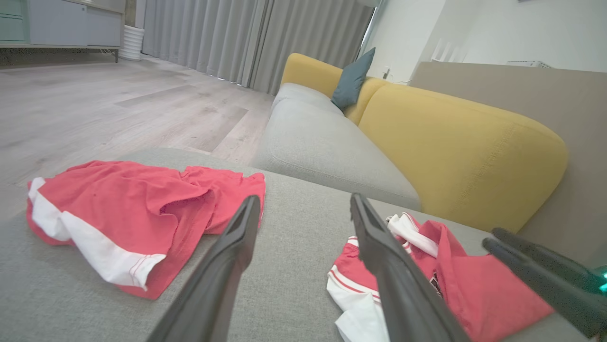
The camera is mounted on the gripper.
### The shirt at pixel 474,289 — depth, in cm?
28.1cm

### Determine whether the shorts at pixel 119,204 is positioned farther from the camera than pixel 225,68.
no

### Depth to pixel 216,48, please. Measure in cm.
328.3cm

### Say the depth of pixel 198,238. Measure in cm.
24.7cm

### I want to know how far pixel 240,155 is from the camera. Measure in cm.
136.5cm

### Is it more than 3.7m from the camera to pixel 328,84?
no

